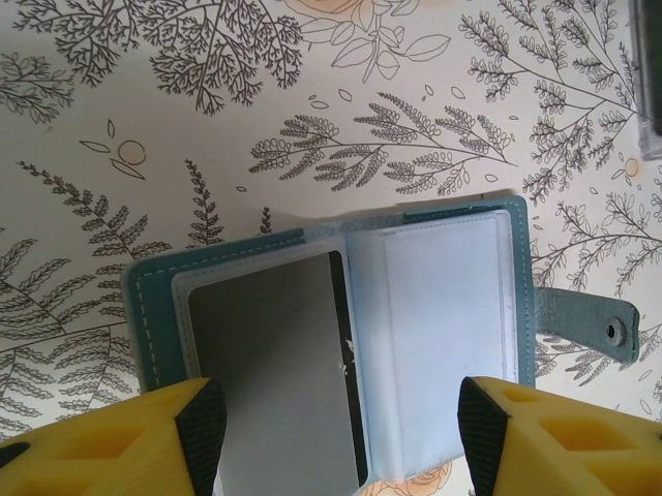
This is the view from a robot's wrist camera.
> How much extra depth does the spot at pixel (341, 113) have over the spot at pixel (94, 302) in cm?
2.1
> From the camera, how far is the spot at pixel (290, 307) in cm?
12.0
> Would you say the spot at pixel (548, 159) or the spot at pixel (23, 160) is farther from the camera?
spot at pixel (548, 159)
